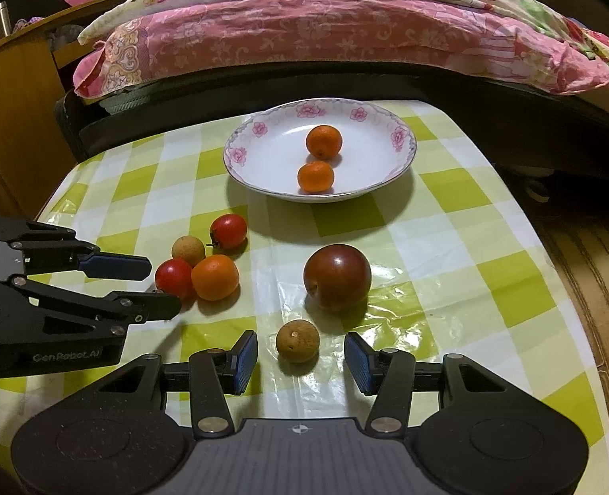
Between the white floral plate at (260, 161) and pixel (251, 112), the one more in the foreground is the white floral plate at (260, 161).
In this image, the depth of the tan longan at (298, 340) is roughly 15.7 centimetres.
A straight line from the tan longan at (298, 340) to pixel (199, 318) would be 8.0 centimetres long.
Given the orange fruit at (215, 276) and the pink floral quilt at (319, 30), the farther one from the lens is the pink floral quilt.
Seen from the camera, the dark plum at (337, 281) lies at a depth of 16.7 centimetres.
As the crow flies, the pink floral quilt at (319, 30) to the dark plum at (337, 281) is 32.7 centimetres.
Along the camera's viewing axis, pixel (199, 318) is 19.4 centimetres out.
